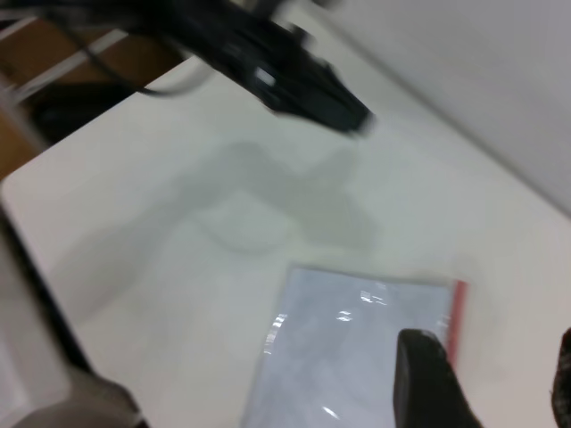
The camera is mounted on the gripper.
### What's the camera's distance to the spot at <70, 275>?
79.4 centimeters

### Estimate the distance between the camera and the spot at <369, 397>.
63.9 centimeters

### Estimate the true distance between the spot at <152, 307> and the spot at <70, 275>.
14.3 centimeters

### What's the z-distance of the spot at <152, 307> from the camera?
74.5 centimeters

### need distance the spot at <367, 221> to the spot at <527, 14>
31.5 centimeters

